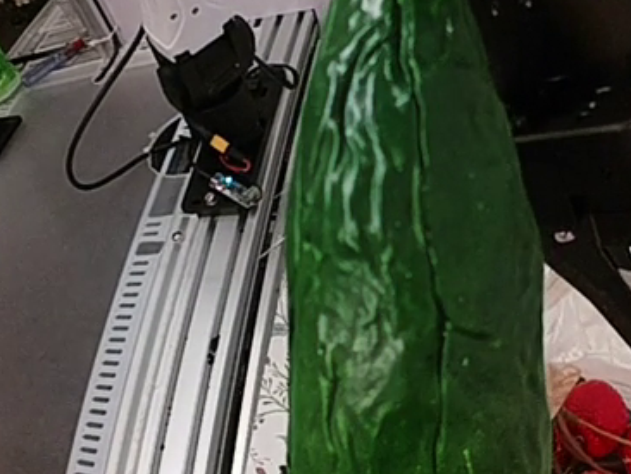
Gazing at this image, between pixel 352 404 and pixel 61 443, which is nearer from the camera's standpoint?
pixel 352 404

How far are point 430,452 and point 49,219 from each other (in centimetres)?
62.8

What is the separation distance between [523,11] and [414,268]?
8.1 cm

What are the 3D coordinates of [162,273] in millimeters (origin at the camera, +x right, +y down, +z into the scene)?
(-138, 33, 519)

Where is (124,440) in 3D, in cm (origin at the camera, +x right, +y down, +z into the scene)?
(-15.3, 15.9, 43.1)

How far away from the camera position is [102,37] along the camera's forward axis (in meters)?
0.76

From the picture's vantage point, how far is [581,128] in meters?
0.10

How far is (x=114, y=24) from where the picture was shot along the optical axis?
0.76 metres

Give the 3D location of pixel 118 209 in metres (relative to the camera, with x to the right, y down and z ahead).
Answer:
(-0.205, -0.026, 0.586)

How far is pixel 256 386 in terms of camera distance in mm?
430

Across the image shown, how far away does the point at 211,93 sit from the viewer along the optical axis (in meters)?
0.50

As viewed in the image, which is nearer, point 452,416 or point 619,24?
point 452,416

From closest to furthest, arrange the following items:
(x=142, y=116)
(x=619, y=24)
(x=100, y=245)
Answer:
(x=619, y=24) → (x=100, y=245) → (x=142, y=116)

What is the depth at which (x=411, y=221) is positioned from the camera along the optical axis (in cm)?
6.9

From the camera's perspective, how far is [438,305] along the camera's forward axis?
68 millimetres

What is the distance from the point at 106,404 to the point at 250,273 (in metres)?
0.17

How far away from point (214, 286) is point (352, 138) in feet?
1.43

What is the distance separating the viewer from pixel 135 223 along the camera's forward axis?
56.7cm

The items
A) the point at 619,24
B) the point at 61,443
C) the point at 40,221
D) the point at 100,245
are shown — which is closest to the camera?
the point at 619,24

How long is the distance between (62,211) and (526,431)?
24.59 inches

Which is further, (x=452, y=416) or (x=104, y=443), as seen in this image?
(x=104, y=443)

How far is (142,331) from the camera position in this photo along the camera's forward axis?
487 millimetres

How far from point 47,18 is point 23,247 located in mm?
567
